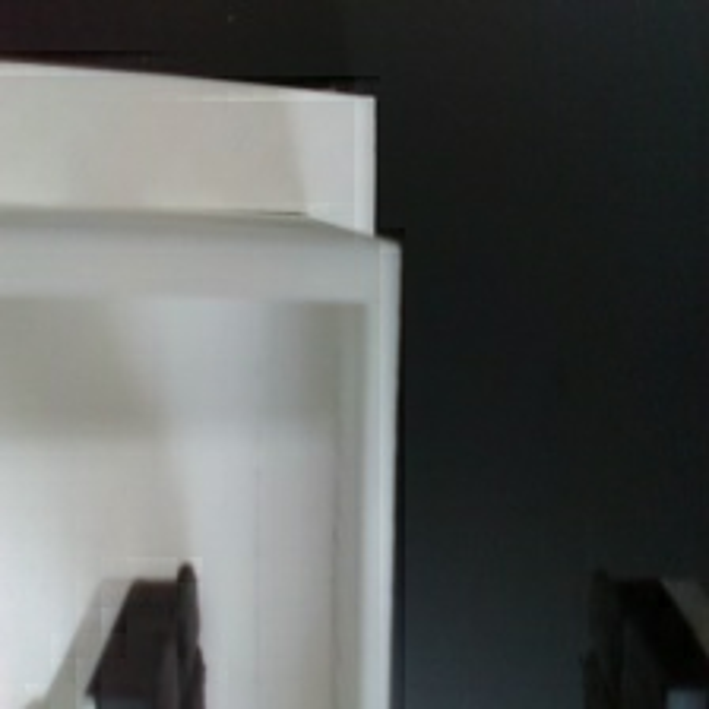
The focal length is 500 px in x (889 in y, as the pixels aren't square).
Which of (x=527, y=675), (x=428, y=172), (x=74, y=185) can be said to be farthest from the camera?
(x=527, y=675)

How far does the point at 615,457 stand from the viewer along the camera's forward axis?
217 mm

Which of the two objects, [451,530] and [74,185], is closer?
[74,185]

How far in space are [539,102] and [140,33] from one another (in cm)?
14.4

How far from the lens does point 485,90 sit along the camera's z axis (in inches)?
7.44

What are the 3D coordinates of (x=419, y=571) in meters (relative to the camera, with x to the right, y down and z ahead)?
(0.024, 0.050, 0.201)

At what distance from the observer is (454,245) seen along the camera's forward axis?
192mm

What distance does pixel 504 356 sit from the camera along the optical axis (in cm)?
20.1

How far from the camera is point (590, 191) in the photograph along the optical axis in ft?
0.664

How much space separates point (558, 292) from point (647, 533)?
7.9 centimetres

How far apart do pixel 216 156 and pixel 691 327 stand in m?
0.203

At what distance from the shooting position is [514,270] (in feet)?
0.651

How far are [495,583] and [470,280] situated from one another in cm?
7.3

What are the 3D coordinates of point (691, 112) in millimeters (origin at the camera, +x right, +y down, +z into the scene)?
(139, -56, 210)

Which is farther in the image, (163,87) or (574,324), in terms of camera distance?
(574,324)

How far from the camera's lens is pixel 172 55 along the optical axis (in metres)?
0.164

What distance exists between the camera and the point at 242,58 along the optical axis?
0.554 feet

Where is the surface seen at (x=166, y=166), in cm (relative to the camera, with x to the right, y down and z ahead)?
(-5.4, -2.9, 13.9)

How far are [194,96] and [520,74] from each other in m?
0.121

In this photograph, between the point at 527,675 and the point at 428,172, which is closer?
the point at 428,172

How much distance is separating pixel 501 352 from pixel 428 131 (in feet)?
0.190

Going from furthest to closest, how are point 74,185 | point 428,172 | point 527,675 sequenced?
point 527,675 > point 428,172 > point 74,185

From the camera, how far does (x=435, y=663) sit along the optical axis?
0.677ft
